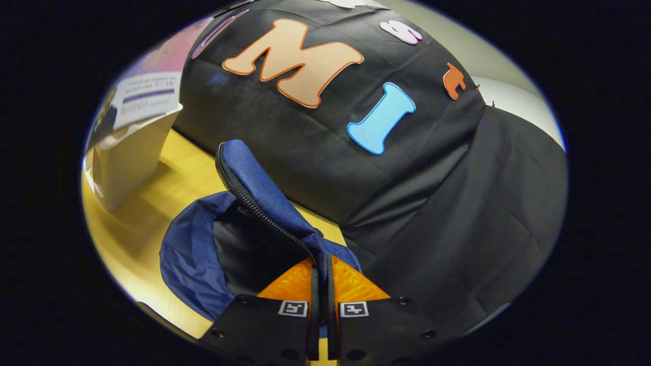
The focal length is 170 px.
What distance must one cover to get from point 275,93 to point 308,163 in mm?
282

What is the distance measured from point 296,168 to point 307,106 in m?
0.234

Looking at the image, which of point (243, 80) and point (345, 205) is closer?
point (243, 80)

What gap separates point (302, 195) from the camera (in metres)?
0.603

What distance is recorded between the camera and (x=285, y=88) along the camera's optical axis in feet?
1.269

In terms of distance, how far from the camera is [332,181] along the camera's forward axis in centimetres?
58.4

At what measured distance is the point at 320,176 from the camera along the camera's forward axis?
56.8cm

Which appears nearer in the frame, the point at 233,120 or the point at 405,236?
the point at 233,120

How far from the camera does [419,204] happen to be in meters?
0.695

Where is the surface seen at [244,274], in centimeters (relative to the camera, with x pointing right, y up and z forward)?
(-10.0, -12.1, 15.3)

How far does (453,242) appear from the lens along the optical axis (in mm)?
547

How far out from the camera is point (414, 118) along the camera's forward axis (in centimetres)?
51.3

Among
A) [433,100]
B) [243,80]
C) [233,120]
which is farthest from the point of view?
[433,100]

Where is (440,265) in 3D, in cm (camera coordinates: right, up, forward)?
(53.6, -41.8, 54.4)

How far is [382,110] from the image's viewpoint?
1.575 feet

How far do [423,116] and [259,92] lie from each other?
0.606 m

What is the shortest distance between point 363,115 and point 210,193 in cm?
52.5

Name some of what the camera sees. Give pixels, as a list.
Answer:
- yellow table (147, 213)
- bookshelf (132, 152)
- schoolbag (198, 259)
